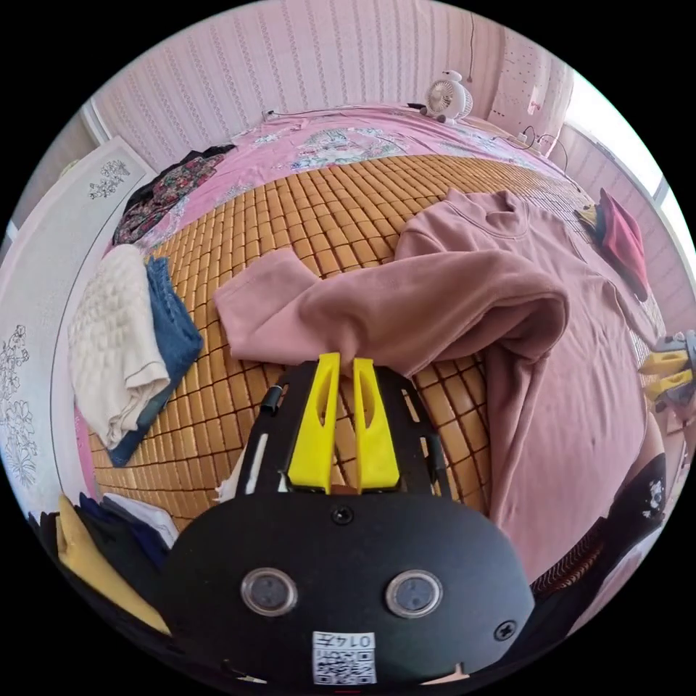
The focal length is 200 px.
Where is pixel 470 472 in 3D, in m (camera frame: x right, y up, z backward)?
(0.119, -0.116, -0.160)

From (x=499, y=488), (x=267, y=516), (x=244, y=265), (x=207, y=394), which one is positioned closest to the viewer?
(x=267, y=516)

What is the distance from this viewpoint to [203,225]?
0.310 metres

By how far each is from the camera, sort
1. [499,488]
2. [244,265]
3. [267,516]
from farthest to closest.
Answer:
[244,265] > [499,488] > [267,516]

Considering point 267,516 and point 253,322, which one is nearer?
point 267,516

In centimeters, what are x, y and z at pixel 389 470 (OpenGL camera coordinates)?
(1.3, -4.0, -6.2)

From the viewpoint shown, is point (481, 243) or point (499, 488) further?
point (481, 243)

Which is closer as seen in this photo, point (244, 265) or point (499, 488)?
point (499, 488)

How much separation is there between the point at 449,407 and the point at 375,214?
28.2 cm

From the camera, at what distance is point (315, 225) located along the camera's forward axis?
0.868ft

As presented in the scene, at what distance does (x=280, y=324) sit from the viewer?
0.655 feet

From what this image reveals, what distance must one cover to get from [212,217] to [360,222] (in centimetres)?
32.9

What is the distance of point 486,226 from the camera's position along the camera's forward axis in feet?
0.785

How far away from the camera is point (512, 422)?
15.7 cm

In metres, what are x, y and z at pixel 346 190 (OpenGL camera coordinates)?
(-0.007, 0.297, -0.299)

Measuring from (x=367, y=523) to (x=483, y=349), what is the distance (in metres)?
0.216

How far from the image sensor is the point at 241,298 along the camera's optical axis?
8.76 inches

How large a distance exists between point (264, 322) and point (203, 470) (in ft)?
0.629

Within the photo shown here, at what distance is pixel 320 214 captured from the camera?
273 mm

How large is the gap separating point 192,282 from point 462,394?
1.344ft

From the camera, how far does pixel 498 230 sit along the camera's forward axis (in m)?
0.236

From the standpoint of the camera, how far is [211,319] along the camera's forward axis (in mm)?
233

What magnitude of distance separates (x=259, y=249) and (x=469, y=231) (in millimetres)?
302
